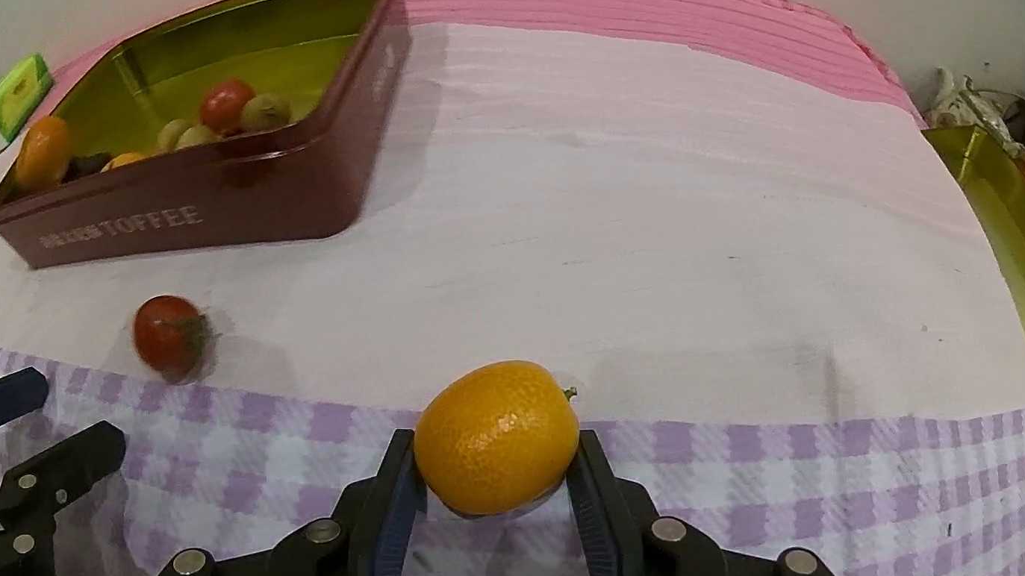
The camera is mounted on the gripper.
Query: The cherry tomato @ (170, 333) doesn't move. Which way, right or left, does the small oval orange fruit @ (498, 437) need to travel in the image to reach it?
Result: left
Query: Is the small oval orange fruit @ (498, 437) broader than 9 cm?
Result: No.
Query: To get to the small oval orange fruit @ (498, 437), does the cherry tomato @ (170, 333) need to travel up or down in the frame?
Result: down
